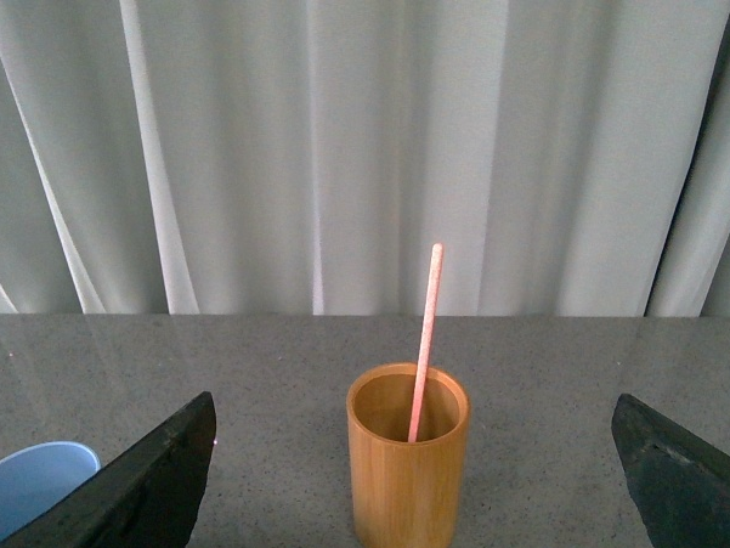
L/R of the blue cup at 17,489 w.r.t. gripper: Left
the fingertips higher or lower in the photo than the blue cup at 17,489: Higher
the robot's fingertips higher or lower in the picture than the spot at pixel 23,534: Higher
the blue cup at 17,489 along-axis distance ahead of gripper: 12.9 centimetres
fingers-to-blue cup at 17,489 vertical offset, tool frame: Down by 19.2 centimetres
